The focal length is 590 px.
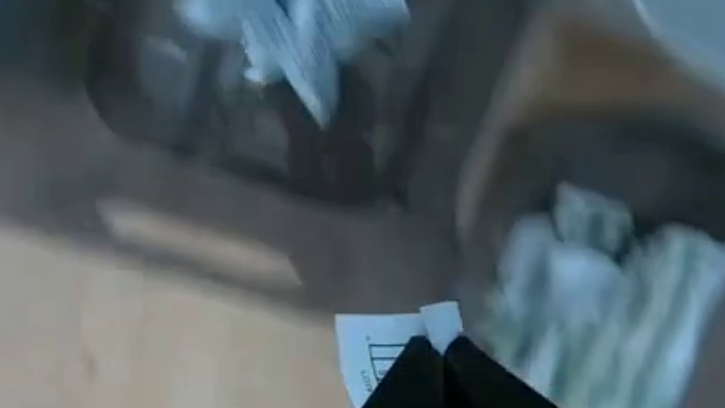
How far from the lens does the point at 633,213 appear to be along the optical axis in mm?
244

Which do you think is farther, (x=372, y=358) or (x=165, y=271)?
(x=165, y=271)

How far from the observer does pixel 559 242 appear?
0.754ft

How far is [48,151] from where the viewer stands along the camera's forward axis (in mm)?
208

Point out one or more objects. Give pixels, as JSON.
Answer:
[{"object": "small white packet", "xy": [403, 350]}]

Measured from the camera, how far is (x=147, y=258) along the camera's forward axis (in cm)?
23.5

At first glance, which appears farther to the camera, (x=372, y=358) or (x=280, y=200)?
(x=280, y=200)

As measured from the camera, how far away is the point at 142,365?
0.248m

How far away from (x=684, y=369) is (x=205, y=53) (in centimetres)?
23.9

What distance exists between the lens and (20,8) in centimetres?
18.2

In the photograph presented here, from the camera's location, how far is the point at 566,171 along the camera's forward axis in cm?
23.8

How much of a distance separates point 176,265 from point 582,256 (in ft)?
0.530

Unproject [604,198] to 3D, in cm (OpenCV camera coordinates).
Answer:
(10.0, -0.2, 24.0)

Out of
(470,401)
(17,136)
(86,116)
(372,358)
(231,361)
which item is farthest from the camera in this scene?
(231,361)

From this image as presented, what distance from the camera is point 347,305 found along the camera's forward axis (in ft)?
0.813

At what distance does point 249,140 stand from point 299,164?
0.021m

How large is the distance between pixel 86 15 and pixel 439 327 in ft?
0.561

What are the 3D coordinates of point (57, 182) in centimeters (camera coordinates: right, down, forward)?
(-11.4, -0.8, 22.2)
